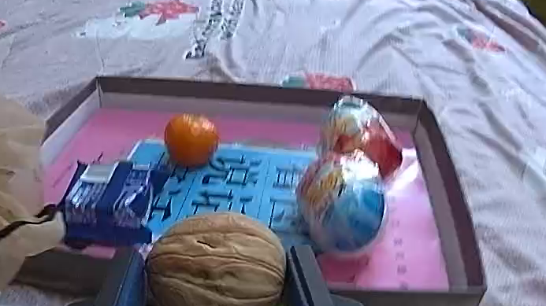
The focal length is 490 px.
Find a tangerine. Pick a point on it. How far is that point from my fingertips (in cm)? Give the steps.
Where the fingertips would meet: at (220, 269), depth ≈ 12.9 cm
Tangerine: at (191, 141), depth ≈ 34.9 cm
Ahead = object depth - fingertip depth = 34.9 - 12.9 = 22.0 cm
Right of the fingertips ≈ -1.9 cm
Down from the fingertips ≈ -3.3 cm
Distance = sqrt(ahead^2 + right^2 + down^2) = sqrt(22.0^2 + (-1.9)^2 + (-3.3)^2) = 22.3 cm
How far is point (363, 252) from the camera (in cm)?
24.5
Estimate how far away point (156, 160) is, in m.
0.37
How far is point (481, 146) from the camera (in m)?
0.38
